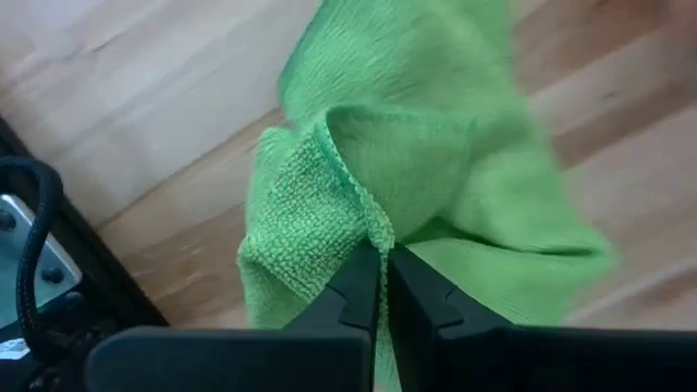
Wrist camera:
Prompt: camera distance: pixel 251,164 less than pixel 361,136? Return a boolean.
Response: false

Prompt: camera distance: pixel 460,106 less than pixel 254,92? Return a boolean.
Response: true

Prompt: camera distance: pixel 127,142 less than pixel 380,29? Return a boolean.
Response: false

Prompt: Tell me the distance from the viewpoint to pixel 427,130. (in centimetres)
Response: 12.7 cm

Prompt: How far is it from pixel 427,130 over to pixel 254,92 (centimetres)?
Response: 8.7 cm

